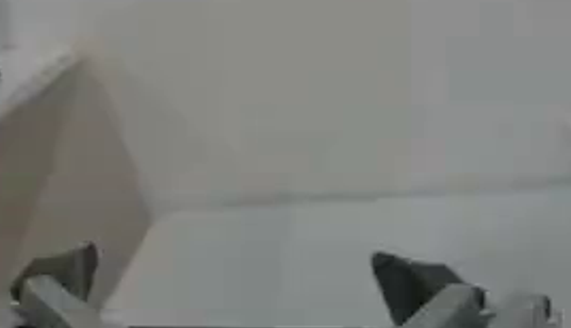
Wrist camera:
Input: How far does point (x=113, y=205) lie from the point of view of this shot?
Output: about 83.5 centimeters
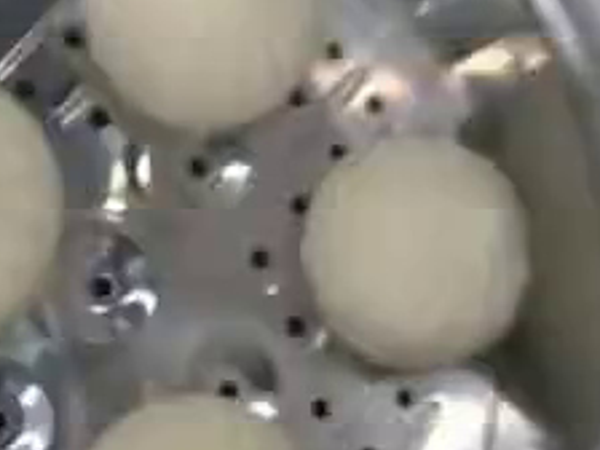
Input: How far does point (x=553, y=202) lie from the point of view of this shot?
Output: about 27.6 centimeters
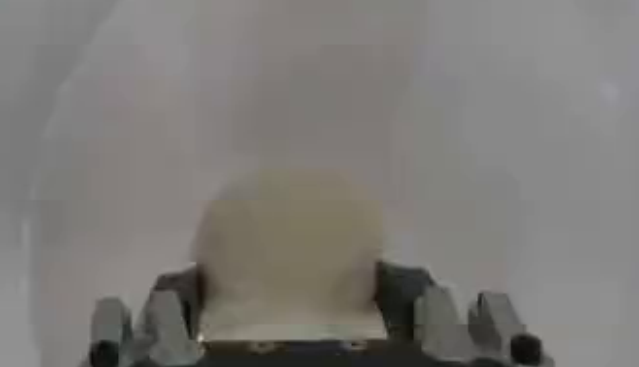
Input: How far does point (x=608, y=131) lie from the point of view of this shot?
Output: about 30.0 centimeters
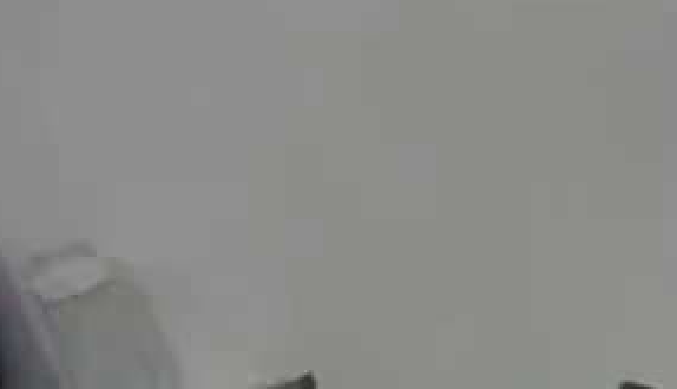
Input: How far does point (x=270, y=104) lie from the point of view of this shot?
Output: about 76.9 centimeters
